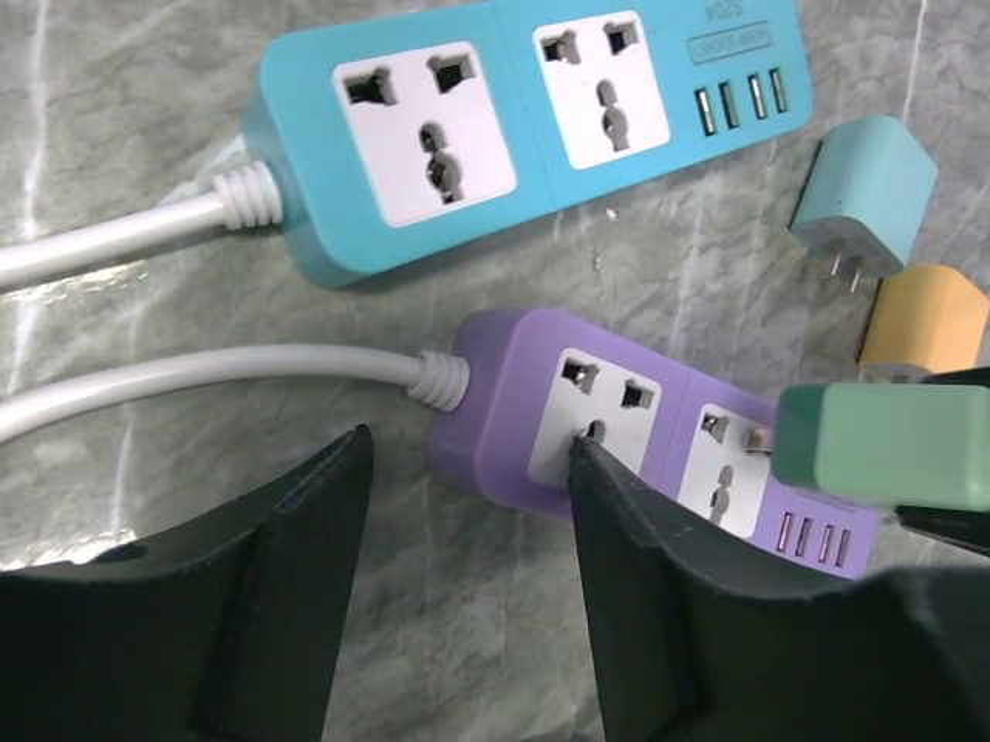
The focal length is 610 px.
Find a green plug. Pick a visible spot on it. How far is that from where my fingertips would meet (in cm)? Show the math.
Where the fingertips would meet: pixel (468, 447), depth ≈ 14.9 cm
Green plug: pixel (911, 447), depth ≈ 12.8 cm
Forward = object depth − fingertip depth = 12.8 − 14.9 = -2.1 cm
Right of the fingertips ≈ 9.5 cm
Down from the fingertips ≈ -0.2 cm
Total distance = √(forward² + right² + down²) = √((-2.1)² + 9.5² + (-0.2)²) = 9.7 cm
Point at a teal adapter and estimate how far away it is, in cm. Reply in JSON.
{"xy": [867, 187], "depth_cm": 20.5}
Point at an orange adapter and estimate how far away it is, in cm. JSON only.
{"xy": [928, 317], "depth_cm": 22.9}
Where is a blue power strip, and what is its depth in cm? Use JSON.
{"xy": [511, 108], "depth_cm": 13.7}
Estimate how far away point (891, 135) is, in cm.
20.9
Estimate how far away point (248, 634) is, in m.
0.08
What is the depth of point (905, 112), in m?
0.26
